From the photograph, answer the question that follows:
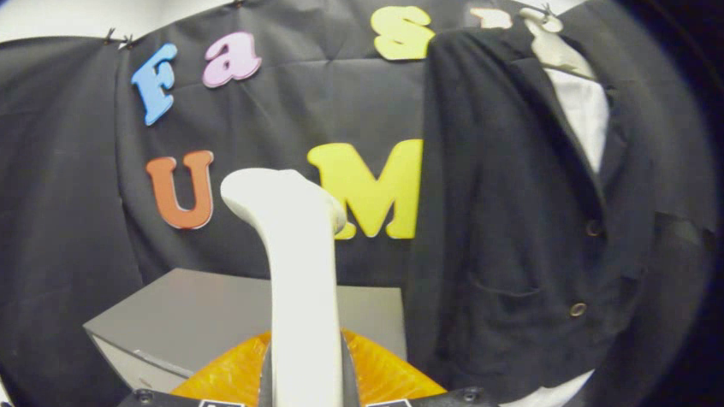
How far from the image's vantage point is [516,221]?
27.1 cm

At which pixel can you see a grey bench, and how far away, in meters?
(186,320), 0.342 meters

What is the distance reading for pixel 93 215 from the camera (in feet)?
2.037

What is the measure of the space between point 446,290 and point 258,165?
2.124 feet

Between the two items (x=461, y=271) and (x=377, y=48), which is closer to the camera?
(x=461, y=271)

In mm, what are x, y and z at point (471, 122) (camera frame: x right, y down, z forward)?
(129, -107, 289)

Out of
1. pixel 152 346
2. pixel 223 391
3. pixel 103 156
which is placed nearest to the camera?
pixel 223 391

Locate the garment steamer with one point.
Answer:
(299,310)

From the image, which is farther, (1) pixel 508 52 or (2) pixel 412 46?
(2) pixel 412 46

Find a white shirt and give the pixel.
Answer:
(584, 111)

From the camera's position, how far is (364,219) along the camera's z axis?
2.532ft

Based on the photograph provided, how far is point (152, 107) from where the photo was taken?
72.2cm

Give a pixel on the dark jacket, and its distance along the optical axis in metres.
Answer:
(511, 235), 0.275 metres

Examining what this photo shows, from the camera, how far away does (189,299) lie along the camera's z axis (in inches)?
16.21

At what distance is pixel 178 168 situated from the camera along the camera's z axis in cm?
76.8

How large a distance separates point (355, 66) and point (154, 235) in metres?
0.945

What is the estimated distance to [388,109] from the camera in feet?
2.377

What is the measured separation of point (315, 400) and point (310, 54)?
872 mm

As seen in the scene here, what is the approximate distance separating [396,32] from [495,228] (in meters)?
0.734

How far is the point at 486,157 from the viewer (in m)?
0.284

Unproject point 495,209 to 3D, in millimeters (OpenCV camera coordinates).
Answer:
(151, 6, 283)
